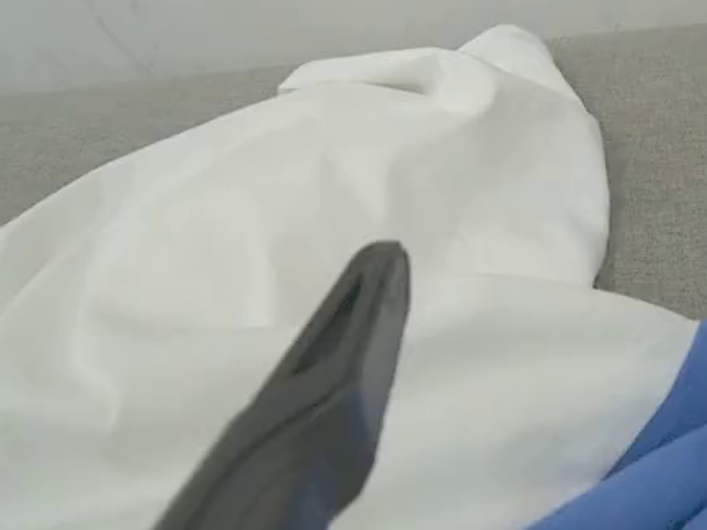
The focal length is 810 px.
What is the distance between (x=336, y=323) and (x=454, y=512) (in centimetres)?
12.4

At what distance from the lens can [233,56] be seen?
0.659m

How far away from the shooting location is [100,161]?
17.80 inches

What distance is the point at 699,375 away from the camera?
192 millimetres

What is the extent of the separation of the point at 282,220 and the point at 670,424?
0.485ft

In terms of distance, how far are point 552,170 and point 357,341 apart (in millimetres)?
230

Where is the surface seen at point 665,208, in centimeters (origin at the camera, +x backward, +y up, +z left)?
(-29.2, 2.2, -11.8)

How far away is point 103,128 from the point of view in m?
0.488

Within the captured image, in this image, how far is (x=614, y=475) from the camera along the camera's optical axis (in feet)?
0.607

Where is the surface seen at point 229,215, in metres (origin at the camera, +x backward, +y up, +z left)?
(-0.291, 0.017, 0.039)

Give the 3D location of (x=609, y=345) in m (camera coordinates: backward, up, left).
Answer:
(-0.220, -0.023, -0.071)

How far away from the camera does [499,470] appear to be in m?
0.208

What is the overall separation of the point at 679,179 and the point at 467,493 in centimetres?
16.7

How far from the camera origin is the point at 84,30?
26.62 inches

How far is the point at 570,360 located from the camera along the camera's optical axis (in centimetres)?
22.1

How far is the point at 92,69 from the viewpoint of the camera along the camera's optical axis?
2.286 feet

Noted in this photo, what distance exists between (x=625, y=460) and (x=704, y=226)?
12.2cm
